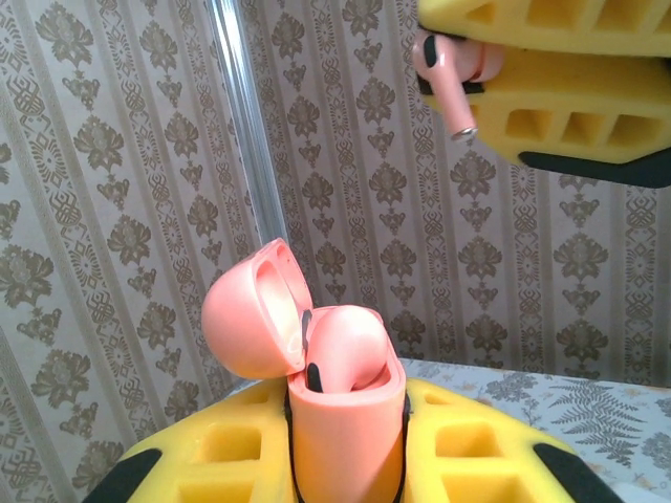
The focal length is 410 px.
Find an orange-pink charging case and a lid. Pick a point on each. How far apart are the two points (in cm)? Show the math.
Orange-pink charging case: pixel (348, 442), depth ≈ 6.5 cm
Lid: pixel (255, 308), depth ≈ 6.4 cm
Difference across the image ≈ 2.6 cm
Depth difference = 6.5 − 6.4 = 0.1 cm
Total distance = √(difference across the image² + depth difference²) = √(2.6² + 0.1²) = 2.6 cm
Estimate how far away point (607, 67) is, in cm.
9.7
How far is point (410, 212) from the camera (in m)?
0.69
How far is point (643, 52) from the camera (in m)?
0.08
